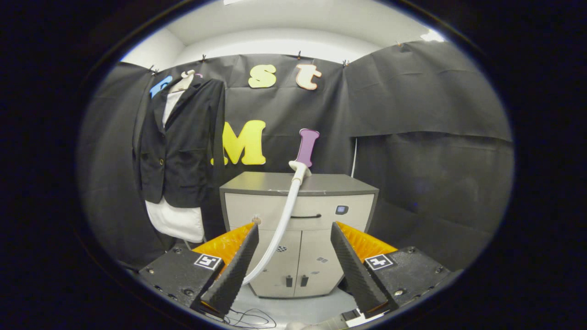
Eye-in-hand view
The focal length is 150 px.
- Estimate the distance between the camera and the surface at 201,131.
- 46.8cm
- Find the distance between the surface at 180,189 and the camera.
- 44.0cm
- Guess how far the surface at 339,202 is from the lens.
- 43.4cm
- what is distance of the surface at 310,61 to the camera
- 85.7cm
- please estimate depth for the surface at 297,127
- 90.8cm
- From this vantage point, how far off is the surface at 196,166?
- 46.6cm
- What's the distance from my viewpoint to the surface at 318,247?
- 45.1cm
